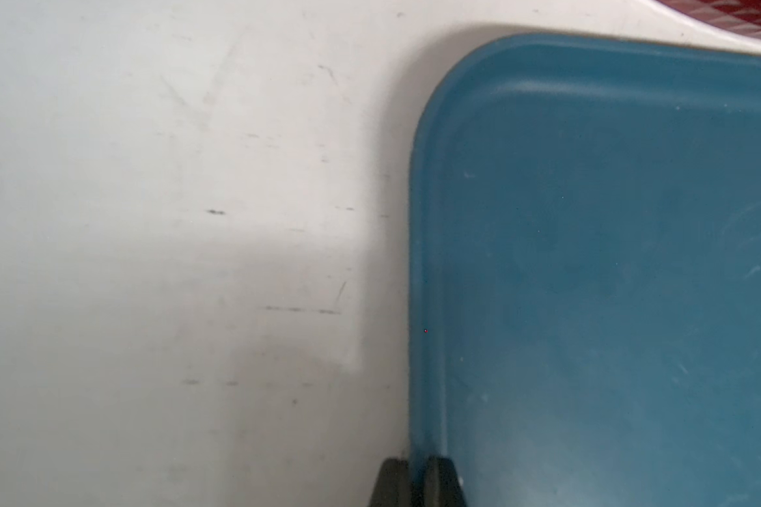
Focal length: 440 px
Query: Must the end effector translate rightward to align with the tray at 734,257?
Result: yep
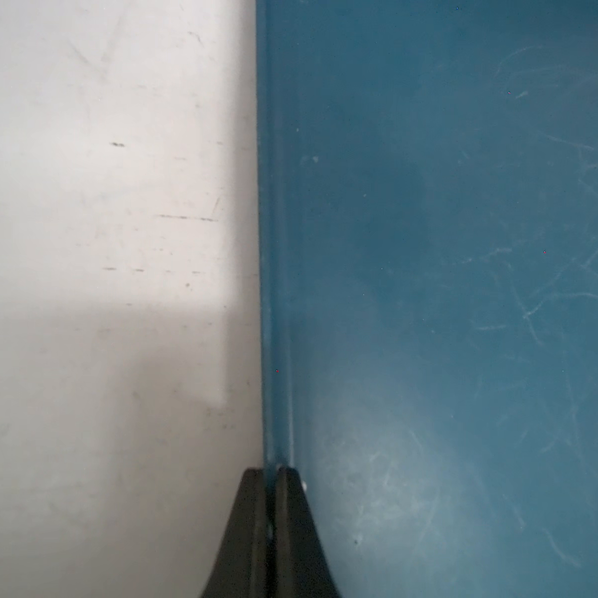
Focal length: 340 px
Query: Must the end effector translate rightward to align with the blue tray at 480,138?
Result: yep
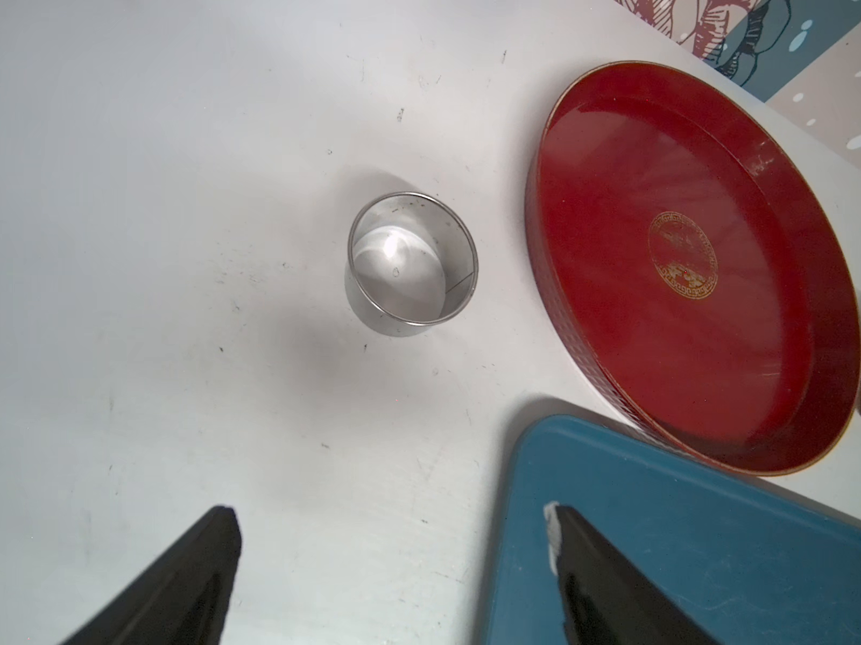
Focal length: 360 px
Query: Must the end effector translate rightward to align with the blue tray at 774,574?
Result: yep
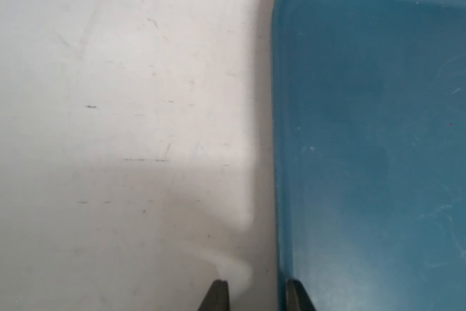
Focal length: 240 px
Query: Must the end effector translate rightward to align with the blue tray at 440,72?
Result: yep
